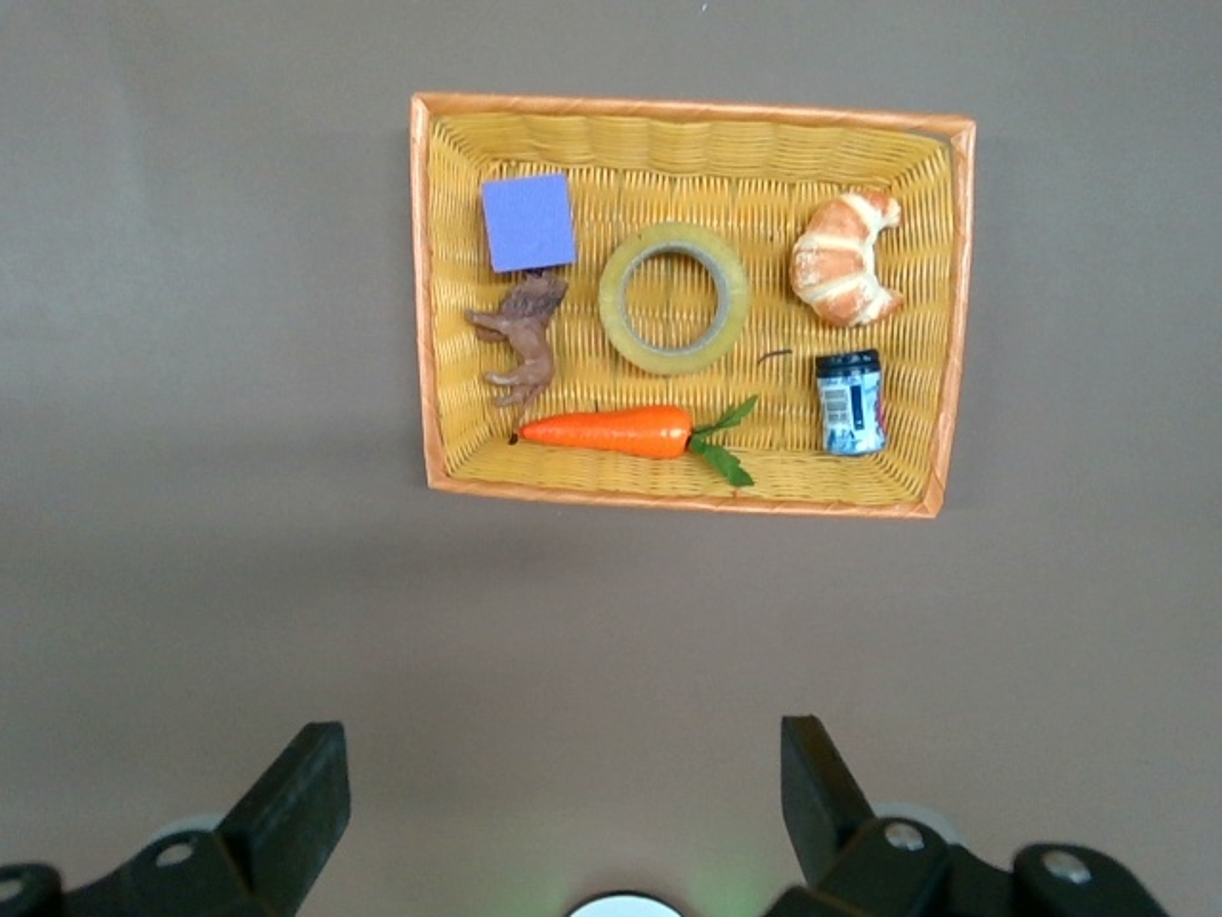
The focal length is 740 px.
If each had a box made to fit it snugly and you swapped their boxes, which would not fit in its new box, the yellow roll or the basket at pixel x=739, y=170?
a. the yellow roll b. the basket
b.

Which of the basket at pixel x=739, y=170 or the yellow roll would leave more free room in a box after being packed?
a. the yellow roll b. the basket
a.

